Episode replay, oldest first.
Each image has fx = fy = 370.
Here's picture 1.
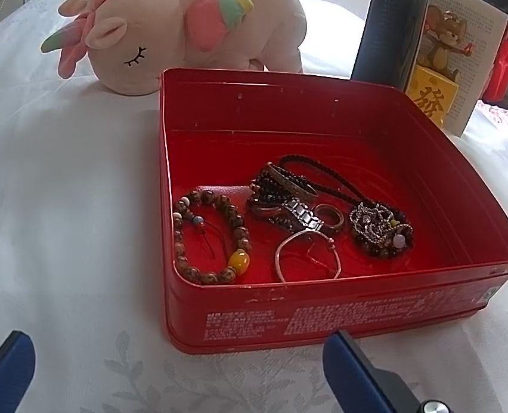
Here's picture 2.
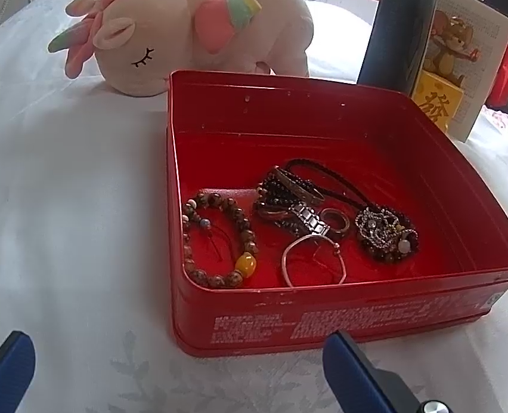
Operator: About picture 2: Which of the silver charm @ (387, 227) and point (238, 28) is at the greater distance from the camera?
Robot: point (238, 28)
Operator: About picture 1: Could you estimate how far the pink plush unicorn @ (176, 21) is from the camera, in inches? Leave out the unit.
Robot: 13.1
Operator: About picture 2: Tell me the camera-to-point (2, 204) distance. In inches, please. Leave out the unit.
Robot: 9.5
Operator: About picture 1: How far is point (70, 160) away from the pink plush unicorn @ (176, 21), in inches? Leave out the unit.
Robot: 7.0
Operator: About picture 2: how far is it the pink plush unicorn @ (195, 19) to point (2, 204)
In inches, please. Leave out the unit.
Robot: 10.0
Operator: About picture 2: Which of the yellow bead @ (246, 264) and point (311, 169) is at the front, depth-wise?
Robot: yellow bead @ (246, 264)
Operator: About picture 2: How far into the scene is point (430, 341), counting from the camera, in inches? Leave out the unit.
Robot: 8.9
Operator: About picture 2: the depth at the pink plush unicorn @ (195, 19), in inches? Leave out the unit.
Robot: 13.2
